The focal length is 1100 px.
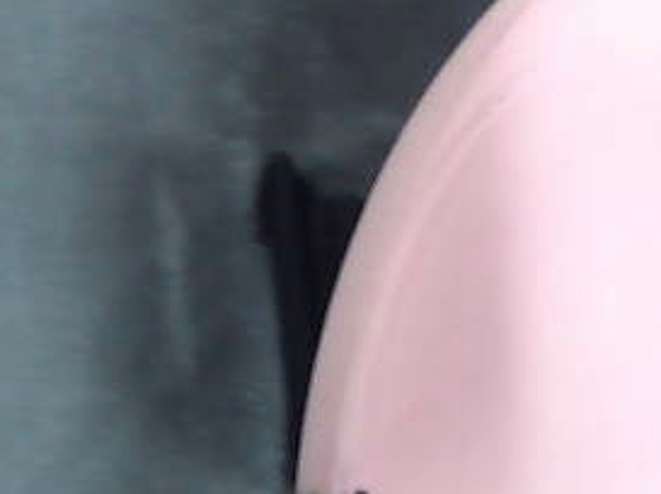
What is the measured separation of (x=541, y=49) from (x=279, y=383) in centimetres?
28.9

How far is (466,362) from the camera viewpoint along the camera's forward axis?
0.510 feet

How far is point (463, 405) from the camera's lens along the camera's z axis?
154 millimetres

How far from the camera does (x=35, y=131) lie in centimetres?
45.1

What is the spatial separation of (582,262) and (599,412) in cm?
2.4

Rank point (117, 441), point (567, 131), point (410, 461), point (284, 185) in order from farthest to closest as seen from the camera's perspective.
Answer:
point (284, 185)
point (117, 441)
point (567, 131)
point (410, 461)

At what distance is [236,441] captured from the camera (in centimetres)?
42.9

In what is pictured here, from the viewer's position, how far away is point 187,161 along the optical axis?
0.455 metres

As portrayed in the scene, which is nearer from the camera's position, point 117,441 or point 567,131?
point 567,131

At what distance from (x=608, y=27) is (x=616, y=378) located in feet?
0.184

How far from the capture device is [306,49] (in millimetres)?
473

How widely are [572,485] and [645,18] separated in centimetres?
7.5

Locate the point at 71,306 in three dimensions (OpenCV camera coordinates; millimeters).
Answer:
(-103, 24, 435)

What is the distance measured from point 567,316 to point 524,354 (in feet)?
0.038

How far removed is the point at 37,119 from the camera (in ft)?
1.483

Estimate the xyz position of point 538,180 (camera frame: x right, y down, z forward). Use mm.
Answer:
(32, -10, 168)

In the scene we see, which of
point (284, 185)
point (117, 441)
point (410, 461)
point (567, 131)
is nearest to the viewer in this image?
point (410, 461)

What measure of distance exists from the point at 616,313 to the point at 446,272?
39 mm

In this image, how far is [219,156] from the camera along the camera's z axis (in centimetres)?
45.7

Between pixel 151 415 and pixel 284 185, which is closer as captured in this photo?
pixel 151 415

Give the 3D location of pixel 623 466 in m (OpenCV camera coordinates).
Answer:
(0.048, 0.036, 0.178)

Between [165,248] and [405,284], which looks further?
[165,248]

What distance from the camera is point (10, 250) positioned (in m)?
0.438
